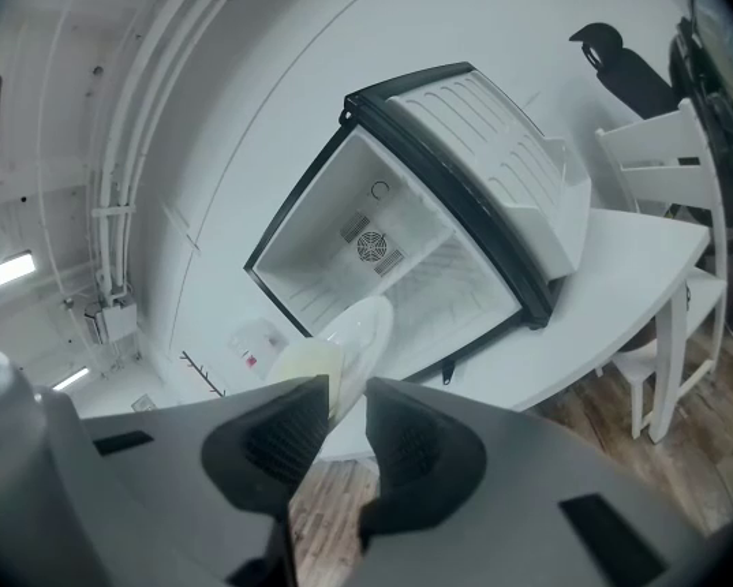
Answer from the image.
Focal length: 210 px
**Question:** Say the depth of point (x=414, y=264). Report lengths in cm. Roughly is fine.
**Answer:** 38

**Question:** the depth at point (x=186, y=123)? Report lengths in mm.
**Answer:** 962

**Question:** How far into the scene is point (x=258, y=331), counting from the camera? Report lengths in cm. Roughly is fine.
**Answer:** 135

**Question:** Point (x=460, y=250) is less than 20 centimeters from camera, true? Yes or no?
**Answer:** No.

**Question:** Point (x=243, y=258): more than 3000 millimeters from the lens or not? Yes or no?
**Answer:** No.

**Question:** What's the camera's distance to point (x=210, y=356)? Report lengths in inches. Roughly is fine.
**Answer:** 73

